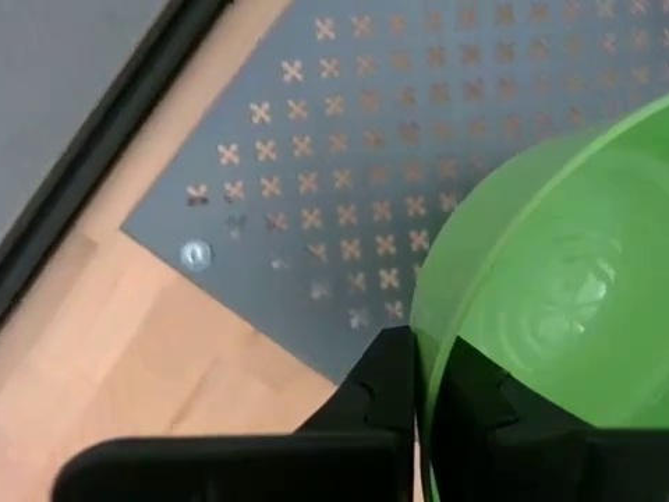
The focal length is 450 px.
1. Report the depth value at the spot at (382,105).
258 millimetres
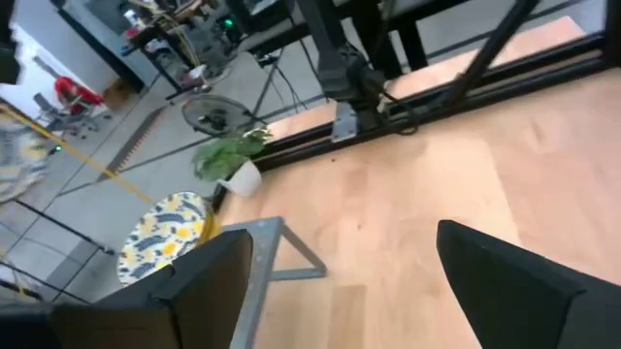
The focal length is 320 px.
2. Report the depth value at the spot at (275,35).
893 millimetres
